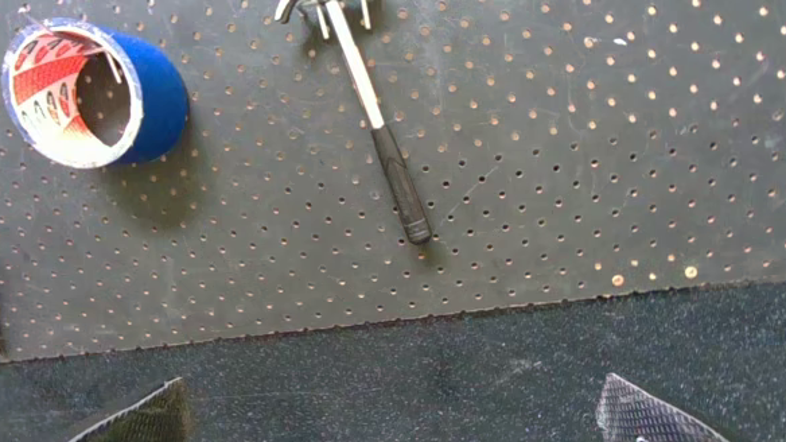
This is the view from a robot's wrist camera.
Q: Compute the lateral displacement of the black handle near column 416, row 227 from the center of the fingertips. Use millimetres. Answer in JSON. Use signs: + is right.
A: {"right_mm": 12}
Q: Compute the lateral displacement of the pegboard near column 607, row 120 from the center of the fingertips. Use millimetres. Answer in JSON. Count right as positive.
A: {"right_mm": 136}
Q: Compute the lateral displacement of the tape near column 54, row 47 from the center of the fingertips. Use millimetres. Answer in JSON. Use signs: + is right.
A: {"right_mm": -219}
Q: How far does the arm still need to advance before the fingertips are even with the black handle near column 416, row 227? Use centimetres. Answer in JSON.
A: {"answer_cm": 22.0}
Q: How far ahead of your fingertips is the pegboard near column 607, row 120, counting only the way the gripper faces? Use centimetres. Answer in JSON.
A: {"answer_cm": 22.5}
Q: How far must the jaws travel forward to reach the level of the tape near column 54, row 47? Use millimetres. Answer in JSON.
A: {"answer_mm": 224}
